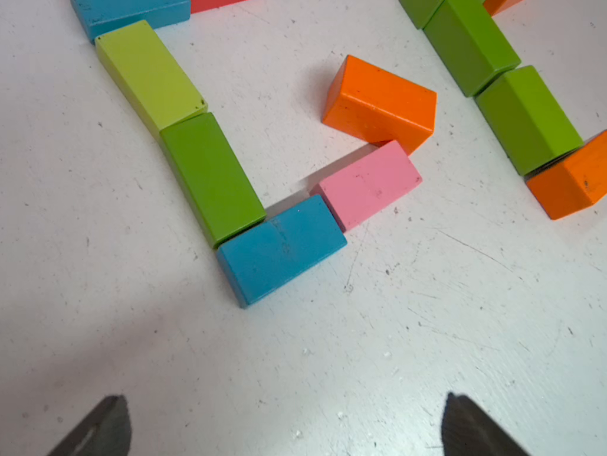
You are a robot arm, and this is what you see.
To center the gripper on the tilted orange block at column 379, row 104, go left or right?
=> I'd say right.
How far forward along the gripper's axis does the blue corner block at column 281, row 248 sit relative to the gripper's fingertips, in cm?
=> The blue corner block at column 281, row 248: 9.6 cm.
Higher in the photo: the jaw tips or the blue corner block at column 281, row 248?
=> The blue corner block at column 281, row 248 is higher in the photo.
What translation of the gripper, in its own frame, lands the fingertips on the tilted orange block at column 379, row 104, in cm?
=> It's 5.4 cm right, 3.0 cm up and 15.8 cm forward in the gripper's frame.
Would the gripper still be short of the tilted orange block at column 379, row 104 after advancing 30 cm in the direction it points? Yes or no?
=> no
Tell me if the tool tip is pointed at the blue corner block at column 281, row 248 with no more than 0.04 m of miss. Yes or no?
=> yes
